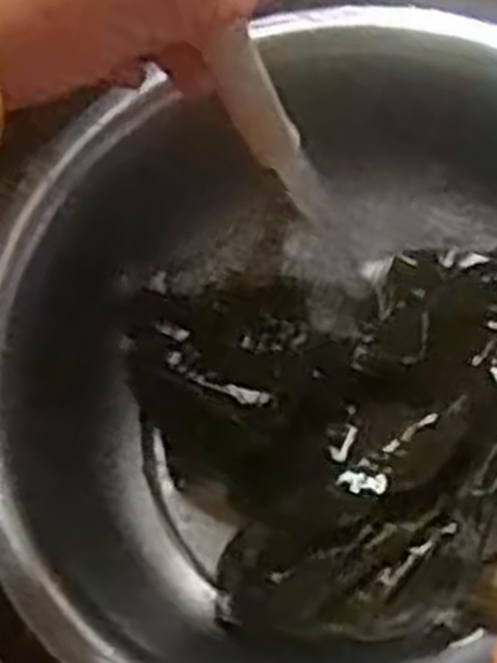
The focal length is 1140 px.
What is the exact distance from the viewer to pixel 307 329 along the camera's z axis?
0.593 meters

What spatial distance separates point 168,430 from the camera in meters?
0.583

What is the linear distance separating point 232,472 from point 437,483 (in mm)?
103

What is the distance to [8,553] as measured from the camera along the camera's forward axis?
46.6cm

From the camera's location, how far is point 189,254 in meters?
0.598

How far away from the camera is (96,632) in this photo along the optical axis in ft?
1.532

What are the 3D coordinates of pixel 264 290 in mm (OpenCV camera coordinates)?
(9, -21, 599)

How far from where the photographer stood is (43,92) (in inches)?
12.27

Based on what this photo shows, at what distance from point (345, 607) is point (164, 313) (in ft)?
0.605

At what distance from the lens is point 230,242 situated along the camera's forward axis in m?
0.601

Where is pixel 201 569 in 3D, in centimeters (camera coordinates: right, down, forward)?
(-2.3, 11.6, 55.5)

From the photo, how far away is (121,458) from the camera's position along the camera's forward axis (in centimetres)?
57.3

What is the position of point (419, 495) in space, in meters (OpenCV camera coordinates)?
(0.076, 0.073, 0.499)

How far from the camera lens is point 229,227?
1.976 feet
